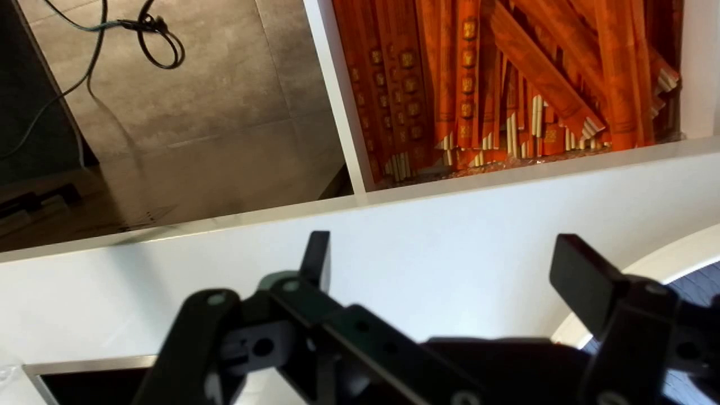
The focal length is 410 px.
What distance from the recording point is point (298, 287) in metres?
0.115

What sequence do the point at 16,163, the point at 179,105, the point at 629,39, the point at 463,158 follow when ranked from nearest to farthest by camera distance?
the point at 629,39, the point at 463,158, the point at 179,105, the point at 16,163

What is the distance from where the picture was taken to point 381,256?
0.401 m

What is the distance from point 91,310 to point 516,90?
56.0 cm

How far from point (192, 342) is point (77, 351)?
58.6 centimetres

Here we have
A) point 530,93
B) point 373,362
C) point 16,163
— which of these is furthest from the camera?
point 16,163

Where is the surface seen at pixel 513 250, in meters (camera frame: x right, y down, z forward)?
(0.135, 0.041, 0.371)

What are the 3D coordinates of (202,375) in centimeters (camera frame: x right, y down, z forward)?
(-3.2, 3.4, 8.2)

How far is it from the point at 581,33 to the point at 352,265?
31.5 cm

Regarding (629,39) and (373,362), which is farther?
(629,39)

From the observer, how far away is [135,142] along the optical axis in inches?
41.13

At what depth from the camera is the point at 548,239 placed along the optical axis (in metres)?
0.361

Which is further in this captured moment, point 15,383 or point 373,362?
point 15,383

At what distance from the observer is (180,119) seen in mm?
1010

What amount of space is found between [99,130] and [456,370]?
1244mm

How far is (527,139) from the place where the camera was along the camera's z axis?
0.462 metres

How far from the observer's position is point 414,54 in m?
0.462

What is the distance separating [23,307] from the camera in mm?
526

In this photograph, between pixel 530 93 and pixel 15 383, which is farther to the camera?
pixel 15 383

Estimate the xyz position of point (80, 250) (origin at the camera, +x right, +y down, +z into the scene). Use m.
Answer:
(-0.322, 0.053, 0.470)

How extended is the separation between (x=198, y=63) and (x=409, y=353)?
1.012 meters

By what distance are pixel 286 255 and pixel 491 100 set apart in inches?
10.80

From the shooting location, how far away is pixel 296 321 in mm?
103
